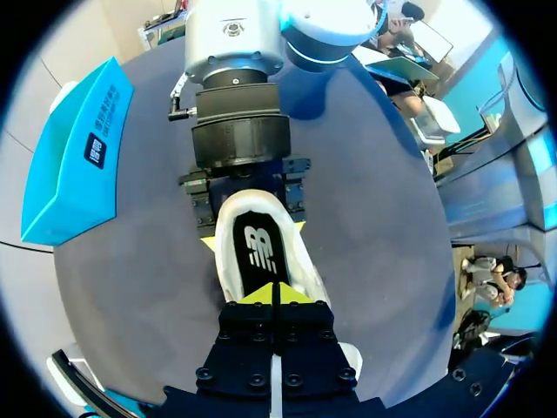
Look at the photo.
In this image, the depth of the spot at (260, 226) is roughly 21.1 centimetres.
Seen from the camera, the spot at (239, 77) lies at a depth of 11.8 centimetres.
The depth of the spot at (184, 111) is 14.0 centimetres.
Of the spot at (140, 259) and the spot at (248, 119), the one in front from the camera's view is the spot at (248, 119).
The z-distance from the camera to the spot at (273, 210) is 15.8 centimetres.
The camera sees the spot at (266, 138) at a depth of 10.0 centimetres.
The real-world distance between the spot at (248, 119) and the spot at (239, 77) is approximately 6.5 centimetres.
